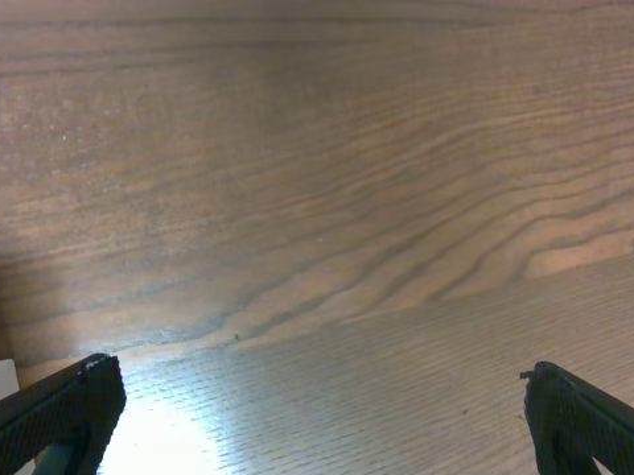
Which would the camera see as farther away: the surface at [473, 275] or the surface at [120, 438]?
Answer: The surface at [473, 275].
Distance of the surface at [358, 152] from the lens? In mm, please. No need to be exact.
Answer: Approx. 298 millimeters.
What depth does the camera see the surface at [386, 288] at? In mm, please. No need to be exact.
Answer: Approx. 304 millimeters.
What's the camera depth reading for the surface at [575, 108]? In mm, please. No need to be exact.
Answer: Approx. 331 millimeters.
